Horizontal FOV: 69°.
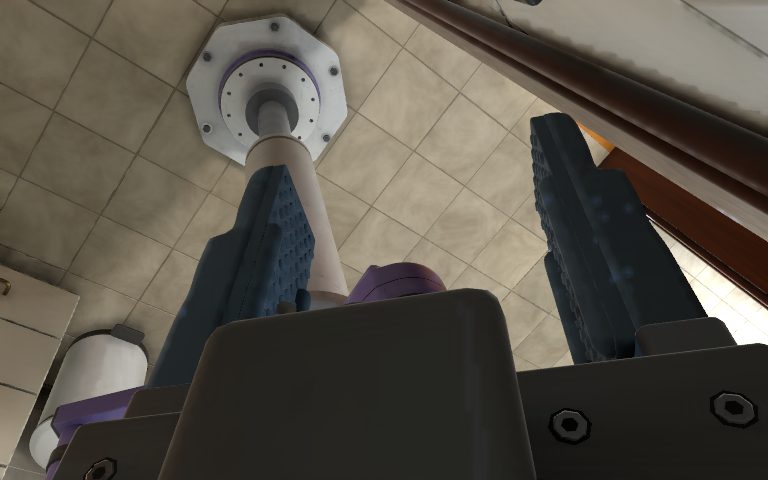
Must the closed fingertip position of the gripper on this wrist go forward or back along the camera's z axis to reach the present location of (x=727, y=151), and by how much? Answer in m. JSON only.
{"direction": "forward", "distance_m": 0.060}

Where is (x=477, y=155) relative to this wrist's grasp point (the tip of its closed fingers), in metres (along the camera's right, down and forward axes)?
(0.253, -0.221, 1.420)

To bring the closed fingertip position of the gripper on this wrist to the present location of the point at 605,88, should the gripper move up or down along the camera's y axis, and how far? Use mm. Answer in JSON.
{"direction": "up", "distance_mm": 63}

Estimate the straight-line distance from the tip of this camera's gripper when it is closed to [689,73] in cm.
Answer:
13.2

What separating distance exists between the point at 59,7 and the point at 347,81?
25.14 inches

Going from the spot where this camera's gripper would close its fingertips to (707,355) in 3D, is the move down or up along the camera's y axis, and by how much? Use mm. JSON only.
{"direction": "down", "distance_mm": 30}

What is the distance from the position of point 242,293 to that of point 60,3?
135.9 centimetres

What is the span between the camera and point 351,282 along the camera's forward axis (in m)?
1.70

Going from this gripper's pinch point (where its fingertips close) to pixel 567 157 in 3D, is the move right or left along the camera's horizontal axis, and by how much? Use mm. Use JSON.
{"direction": "right", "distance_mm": 32}

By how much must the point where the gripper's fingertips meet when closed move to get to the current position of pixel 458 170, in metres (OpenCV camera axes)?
(0.202, -0.180, 1.431)

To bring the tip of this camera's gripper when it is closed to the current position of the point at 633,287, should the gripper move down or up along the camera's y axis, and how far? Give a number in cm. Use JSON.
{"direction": "down", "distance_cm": 2.3}

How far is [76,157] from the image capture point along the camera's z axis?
1.35 m

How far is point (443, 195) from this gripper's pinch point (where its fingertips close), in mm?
1474

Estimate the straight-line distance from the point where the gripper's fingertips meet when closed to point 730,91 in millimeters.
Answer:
128

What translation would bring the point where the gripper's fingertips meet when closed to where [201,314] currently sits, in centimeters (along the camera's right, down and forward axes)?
(-4.4, 3.0, -4.7)

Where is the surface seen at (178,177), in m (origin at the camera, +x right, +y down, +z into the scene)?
(-0.521, -0.158, 1.429)

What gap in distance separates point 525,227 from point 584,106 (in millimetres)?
1446

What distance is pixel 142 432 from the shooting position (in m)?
0.08

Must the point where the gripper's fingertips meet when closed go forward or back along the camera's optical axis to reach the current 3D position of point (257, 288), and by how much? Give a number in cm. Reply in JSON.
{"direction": "back", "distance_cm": 4.2}

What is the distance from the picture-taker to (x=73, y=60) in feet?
4.10
